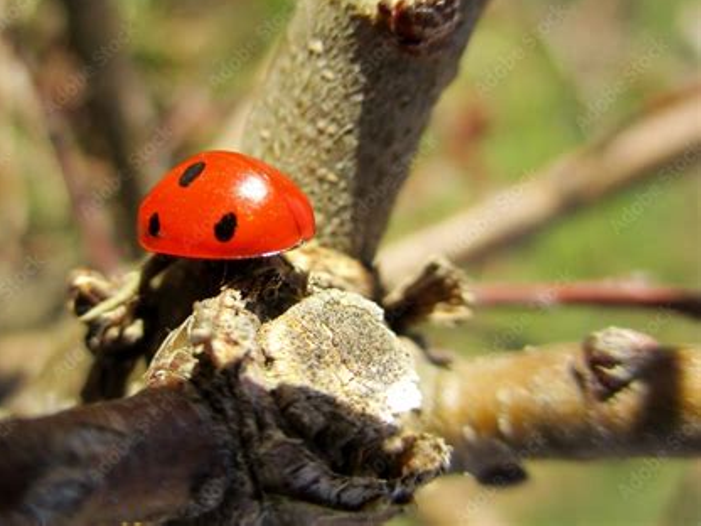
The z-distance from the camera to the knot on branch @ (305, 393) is 0.049 m.
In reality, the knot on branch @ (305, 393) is 0.010 m wide.
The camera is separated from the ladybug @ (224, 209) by 0.060 m.
